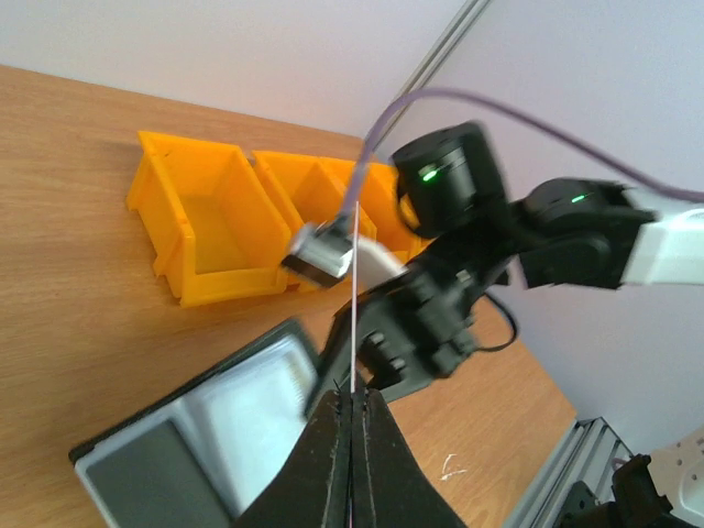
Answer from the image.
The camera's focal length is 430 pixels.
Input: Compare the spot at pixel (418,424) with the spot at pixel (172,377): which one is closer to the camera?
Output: the spot at pixel (172,377)
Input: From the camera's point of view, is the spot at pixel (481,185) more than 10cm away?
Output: yep
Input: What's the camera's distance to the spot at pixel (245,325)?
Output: 44.5cm
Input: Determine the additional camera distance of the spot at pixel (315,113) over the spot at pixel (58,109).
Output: 34.9cm
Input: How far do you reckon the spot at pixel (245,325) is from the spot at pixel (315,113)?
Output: 53.4cm
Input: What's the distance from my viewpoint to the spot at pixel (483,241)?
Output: 32.2cm
